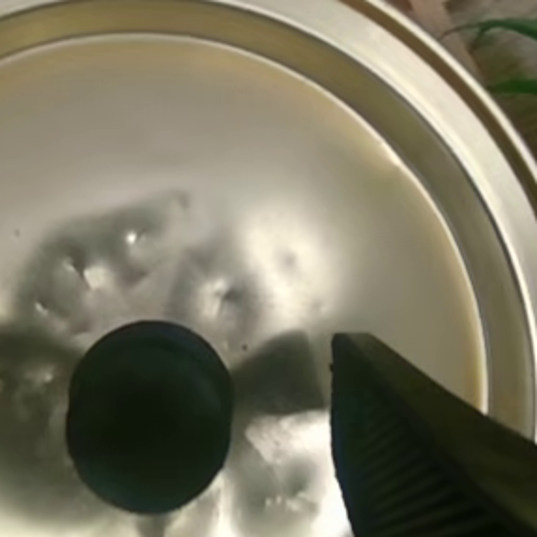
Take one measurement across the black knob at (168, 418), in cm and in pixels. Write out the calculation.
Physical span ~ 2.4 cm
Endpoints: (68, 411), (232, 423)
Span in pixels = sqrt((232 - 68)**2 + (423 - 411)**2) = 164 px
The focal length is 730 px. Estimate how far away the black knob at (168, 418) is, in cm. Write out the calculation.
Depth = focal length * physical span / span in pixels = 730 * 2.4 / 164 = 10.7 cm
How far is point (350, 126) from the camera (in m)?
0.142
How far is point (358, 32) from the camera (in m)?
0.139
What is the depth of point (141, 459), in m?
0.102
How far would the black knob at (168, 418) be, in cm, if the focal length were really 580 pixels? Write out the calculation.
Depth = focal length * physical span / span in pixels = 580 * 2.4 / 164 = 8.5 cm
